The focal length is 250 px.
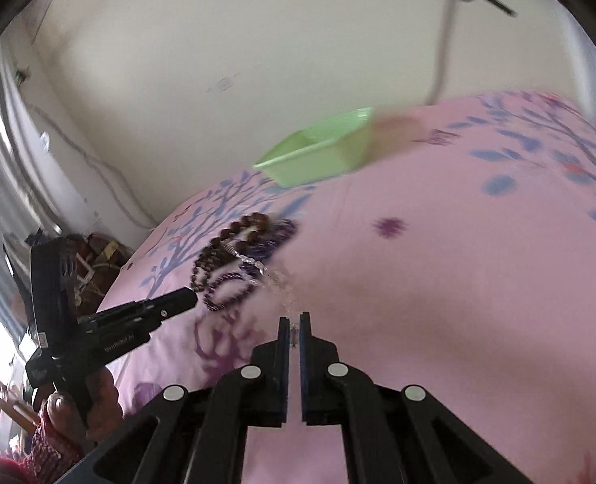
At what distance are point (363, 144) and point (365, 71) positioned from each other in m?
0.185

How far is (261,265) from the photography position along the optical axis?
24.4 cm

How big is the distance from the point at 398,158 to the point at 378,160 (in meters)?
0.027

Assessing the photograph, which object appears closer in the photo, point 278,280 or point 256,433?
point 256,433

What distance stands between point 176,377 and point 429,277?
224 mm

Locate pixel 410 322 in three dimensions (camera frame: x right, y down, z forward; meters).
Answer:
(0.066, 0.046, 0.128)

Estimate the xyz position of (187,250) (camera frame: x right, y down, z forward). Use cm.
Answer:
(-18.5, 1.1, 38.4)

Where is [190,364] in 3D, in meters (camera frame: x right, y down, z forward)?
(-0.096, 0.108, 0.186)

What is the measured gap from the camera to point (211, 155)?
1.839 feet

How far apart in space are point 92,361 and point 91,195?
2.550 feet

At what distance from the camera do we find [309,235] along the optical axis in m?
0.243

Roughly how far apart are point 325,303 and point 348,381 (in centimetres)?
10.2

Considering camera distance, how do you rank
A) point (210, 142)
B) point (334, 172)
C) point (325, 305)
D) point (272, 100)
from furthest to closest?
point (210, 142), point (272, 100), point (334, 172), point (325, 305)

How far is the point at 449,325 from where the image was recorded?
113 millimetres

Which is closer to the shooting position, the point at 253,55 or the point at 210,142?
the point at 253,55

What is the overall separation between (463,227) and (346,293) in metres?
0.103

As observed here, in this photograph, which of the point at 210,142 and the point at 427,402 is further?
the point at 210,142

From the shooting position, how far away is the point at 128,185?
693mm

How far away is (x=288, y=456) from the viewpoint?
9.8 centimetres

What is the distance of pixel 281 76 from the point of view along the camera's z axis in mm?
393

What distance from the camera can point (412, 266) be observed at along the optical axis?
0.156m

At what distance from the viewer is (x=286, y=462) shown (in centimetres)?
9.6

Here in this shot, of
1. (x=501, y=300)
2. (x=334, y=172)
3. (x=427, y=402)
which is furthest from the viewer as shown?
(x=334, y=172)
